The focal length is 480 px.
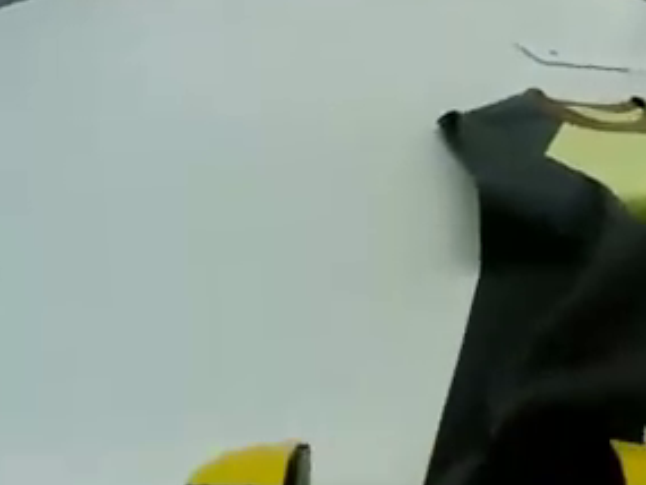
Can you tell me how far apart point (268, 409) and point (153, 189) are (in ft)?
0.49

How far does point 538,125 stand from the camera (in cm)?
30.4

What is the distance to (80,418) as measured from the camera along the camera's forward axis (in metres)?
0.16

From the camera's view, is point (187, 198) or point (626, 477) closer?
point (626, 477)

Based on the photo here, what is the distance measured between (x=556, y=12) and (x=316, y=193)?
62.1 centimetres

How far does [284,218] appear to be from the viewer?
0.779 ft

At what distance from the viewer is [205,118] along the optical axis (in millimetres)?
318

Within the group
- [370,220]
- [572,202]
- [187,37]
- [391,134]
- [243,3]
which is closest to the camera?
[572,202]

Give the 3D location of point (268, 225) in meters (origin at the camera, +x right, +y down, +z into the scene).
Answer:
(-0.027, -0.008, 0.233)

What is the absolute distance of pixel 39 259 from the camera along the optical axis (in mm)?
218

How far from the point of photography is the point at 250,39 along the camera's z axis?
44.4 cm

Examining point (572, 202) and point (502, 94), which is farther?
point (502, 94)

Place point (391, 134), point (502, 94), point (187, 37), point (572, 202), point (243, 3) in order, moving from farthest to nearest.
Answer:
1. point (243, 3)
2. point (187, 37)
3. point (502, 94)
4. point (391, 134)
5. point (572, 202)

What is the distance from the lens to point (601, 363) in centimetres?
12.3

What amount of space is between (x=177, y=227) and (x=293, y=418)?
118 millimetres

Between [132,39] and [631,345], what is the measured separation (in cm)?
53.2

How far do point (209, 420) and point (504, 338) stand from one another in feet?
0.36

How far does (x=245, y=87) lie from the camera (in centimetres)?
35.6

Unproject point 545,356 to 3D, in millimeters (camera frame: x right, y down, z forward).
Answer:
(68, 36, 135)

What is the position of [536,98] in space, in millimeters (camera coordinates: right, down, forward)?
(158, -113, 327)

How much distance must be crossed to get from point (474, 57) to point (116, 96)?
329mm

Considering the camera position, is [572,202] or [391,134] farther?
[391,134]

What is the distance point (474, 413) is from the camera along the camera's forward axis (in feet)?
0.47
